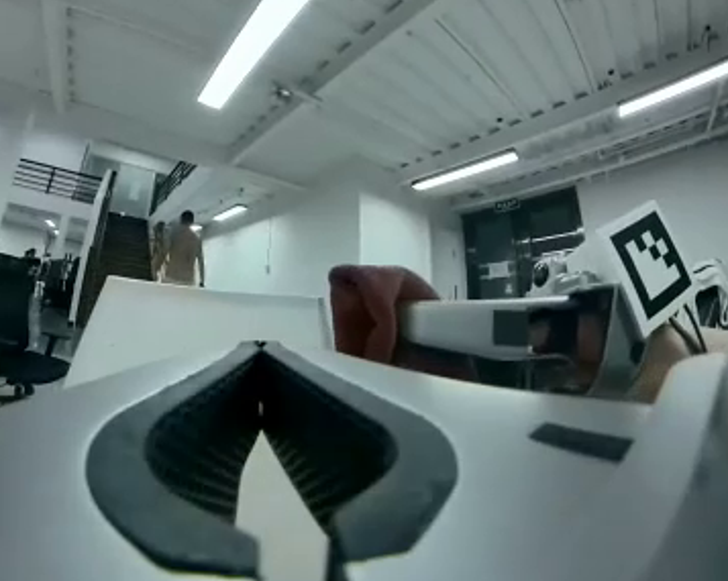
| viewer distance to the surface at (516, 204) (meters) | 4.43 |
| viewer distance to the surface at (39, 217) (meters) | 4.21 |
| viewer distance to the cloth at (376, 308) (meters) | 0.19 |
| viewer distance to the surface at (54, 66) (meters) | 1.10 |
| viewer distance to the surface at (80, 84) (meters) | 1.55 |
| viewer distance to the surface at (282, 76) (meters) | 2.00 |
